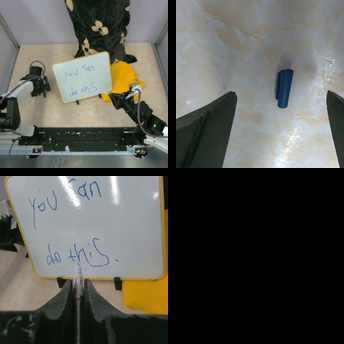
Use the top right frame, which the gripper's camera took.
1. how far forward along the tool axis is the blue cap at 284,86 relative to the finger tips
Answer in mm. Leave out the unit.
16
